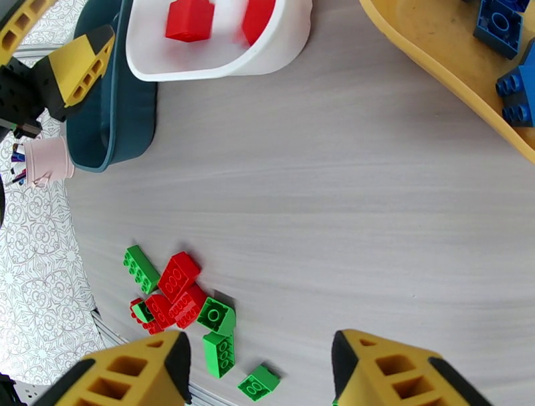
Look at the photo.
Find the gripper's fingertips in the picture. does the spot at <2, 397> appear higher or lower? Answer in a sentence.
In the picture, the spot at <2, 397> appears lower than the gripper's fingertips.
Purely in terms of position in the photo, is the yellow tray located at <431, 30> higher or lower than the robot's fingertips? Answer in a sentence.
In the photo, the yellow tray located at <431, 30> appears higher than the robot's fingertips.
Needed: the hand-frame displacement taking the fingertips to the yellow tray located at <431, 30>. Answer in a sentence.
That's 11 centimetres to the right, 13 centimetres up and 11 centimetres forward.
